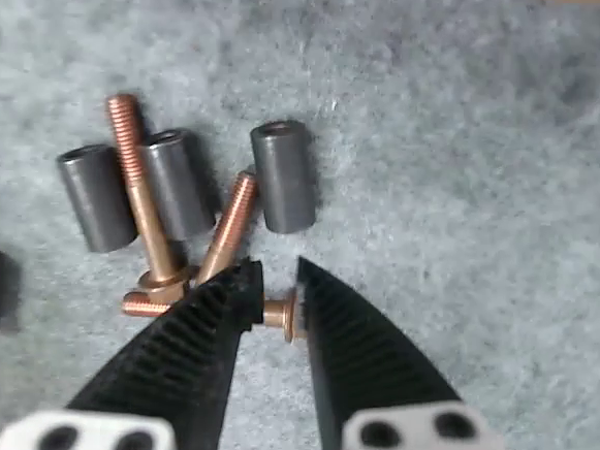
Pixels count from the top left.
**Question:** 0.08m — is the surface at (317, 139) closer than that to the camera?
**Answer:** No

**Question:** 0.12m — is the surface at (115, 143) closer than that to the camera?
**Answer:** No

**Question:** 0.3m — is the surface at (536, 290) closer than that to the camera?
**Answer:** Yes

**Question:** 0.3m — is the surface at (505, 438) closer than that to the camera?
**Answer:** Yes

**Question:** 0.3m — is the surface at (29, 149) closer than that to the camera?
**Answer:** Yes

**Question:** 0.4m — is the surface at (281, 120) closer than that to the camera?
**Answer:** Yes

